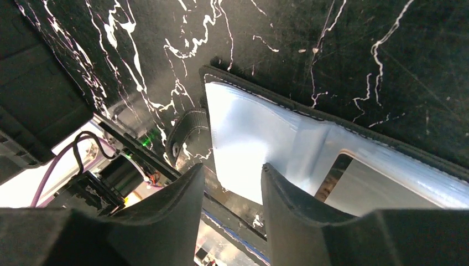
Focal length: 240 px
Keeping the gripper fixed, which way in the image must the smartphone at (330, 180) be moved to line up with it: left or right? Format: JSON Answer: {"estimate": "left"}
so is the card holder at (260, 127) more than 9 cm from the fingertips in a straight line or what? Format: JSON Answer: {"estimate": false}
